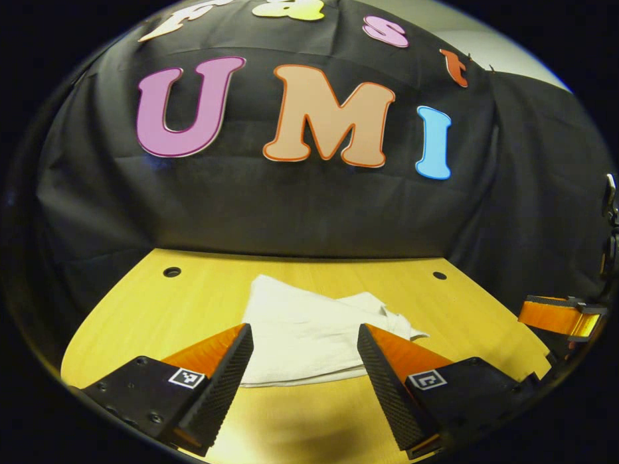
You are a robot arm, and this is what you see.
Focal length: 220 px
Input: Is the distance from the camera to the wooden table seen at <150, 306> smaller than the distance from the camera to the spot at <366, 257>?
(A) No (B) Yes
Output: (B) Yes
